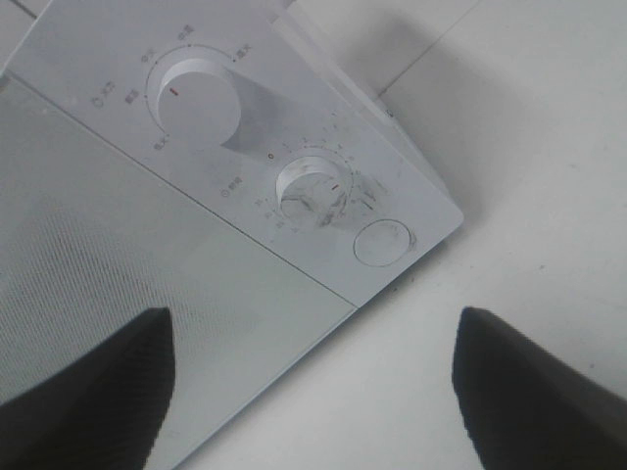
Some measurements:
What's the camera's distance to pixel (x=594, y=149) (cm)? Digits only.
28.3

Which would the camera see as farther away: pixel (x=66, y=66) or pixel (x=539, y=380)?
pixel (x=66, y=66)

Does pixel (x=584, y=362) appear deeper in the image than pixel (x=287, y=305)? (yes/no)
No

